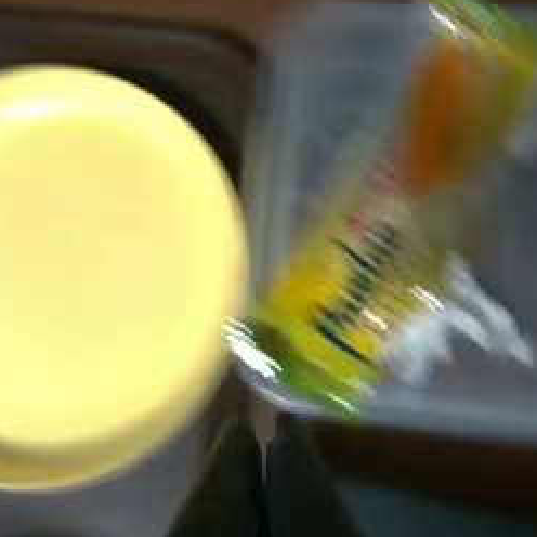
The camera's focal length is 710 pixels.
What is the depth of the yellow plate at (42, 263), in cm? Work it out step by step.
True size ≈ 18.7 cm
Edge pixels: (5, 486), (75, 67)
Size in the image = √((75 - 5)² + (486 - 67)²) = 425 px
Distance from the camera = focal length · true size / size in the image = 710 · 18.7 / 425 = 31.2 cm
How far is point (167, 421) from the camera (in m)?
0.297
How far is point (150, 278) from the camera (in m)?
0.318
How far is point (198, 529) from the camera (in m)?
0.066
